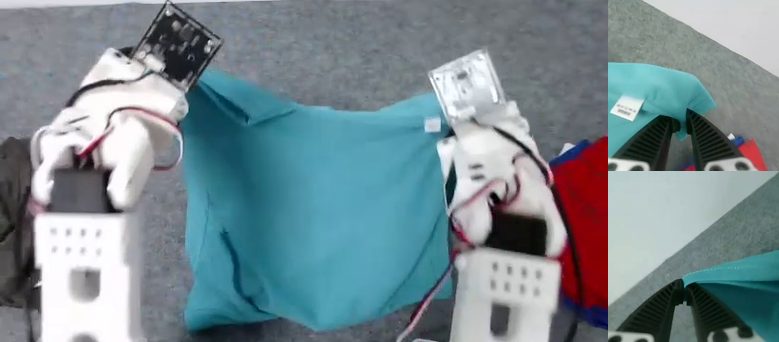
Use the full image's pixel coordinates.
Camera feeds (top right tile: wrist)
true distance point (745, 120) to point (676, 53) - 0.23 metres
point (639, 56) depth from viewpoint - 0.32 metres
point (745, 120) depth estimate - 0.39 metres
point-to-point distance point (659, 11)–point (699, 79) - 0.20 metres
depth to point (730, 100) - 0.39 metres
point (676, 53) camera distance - 0.37 metres
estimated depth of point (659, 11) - 0.40 metres
